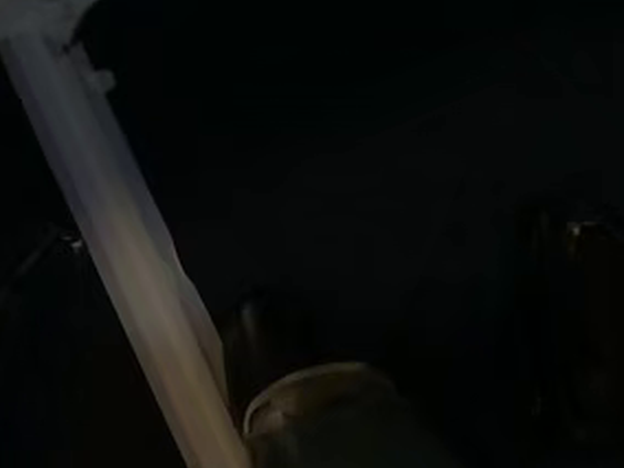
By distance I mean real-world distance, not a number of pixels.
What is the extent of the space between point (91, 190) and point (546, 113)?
335mm

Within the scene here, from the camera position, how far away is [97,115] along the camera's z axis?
614mm

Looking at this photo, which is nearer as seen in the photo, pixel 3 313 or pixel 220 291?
pixel 3 313

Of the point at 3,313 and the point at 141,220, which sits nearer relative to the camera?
the point at 3,313

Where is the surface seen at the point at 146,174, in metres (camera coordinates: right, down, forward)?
(-0.117, -0.042, 0.619)

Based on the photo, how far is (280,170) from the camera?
63.2 cm

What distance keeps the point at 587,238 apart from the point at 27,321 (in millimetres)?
64

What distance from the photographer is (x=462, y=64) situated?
2.151 feet

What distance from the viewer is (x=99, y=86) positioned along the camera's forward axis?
24.22 inches

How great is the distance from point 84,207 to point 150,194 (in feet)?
0.153

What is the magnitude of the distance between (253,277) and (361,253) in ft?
0.255

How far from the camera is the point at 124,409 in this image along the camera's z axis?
62.2 centimetres

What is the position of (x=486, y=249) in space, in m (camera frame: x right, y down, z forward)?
(0.124, 0.009, 0.654)

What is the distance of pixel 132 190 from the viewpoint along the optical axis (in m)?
0.617

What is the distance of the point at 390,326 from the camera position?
0.641 metres

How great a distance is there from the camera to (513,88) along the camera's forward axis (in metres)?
0.661

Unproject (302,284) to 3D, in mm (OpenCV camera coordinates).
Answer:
(-8, 34, 630)

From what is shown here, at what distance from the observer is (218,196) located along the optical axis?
625 mm

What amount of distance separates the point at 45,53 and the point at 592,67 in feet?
1.323

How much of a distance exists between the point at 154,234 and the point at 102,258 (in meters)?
0.041
